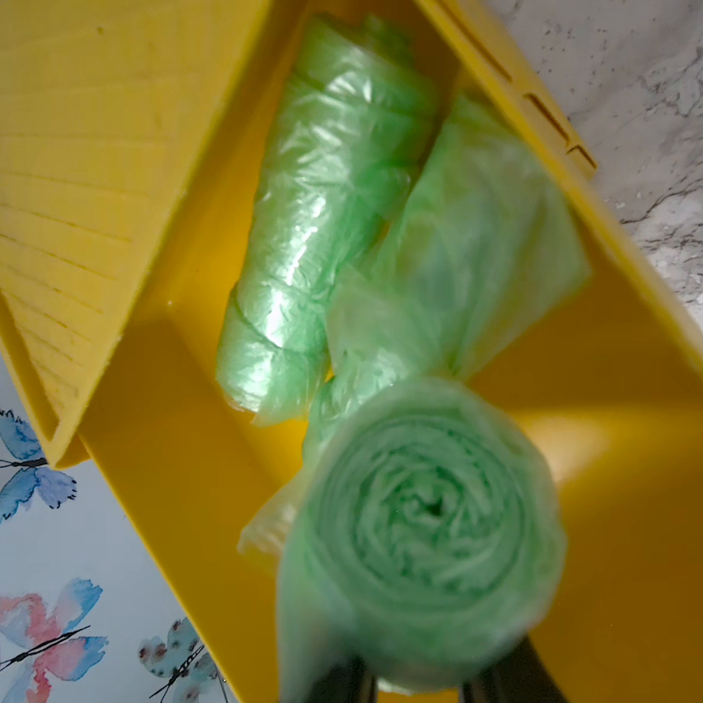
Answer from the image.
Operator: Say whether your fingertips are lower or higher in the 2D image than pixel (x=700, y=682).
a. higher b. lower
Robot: a
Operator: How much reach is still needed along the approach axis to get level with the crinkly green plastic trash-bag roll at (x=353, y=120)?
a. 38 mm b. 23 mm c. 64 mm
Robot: a
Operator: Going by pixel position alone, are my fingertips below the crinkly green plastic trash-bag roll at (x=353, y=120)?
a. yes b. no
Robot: a
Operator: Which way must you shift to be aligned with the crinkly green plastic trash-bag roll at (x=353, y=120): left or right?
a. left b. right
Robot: a
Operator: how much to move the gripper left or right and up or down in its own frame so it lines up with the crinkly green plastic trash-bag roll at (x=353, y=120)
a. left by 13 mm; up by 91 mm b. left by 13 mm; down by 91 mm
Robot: a
